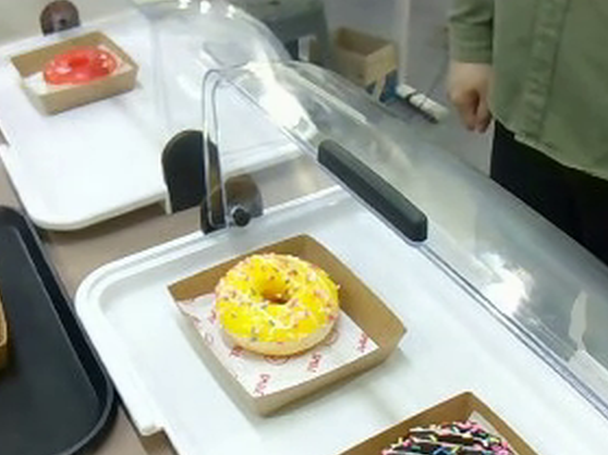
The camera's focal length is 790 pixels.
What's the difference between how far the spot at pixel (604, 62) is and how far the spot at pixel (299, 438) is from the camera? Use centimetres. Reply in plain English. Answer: Approximately 13.8 cm.
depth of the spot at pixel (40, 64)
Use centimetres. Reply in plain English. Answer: Close to 96.8 cm.
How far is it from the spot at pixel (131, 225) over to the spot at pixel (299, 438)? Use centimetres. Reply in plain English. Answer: 28.8 cm
